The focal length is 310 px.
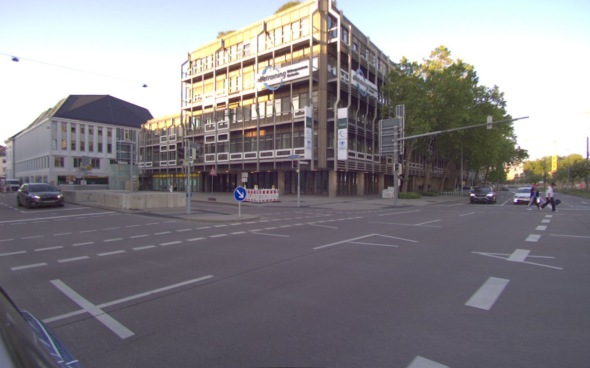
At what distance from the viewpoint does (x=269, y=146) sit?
40887 millimetres

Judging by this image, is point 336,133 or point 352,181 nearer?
point 336,133

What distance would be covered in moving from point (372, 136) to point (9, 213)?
35.2 m

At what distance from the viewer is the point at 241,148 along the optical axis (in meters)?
43.5

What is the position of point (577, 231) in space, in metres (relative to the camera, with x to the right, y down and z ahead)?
(8.95, 1.48, 9.56)

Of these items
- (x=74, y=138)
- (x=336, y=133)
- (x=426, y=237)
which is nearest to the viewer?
(x=426, y=237)

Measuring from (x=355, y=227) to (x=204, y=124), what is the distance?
3539 cm

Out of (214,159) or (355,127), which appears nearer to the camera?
(355,127)

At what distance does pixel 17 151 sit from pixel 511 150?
121 metres

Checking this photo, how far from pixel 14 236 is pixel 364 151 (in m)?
33.7

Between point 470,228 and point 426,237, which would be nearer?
point 426,237

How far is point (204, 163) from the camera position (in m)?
41.7

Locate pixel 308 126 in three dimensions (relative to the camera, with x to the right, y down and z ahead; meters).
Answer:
(1.79, -5.49, 30.52)

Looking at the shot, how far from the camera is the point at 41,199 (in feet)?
59.0

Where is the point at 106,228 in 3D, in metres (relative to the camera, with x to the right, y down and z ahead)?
(-6.36, 1.54, 10.59)

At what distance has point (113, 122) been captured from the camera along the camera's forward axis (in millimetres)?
64031

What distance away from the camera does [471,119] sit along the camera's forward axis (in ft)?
120

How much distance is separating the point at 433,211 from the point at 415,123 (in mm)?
13175

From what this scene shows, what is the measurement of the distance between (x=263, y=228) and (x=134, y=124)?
222 feet

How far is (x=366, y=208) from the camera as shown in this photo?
2176 centimetres

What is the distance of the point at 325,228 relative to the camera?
10.3m

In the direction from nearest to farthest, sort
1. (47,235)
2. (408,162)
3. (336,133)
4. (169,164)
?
(47,235) → (336,133) → (408,162) → (169,164)

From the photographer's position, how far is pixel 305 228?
10371mm
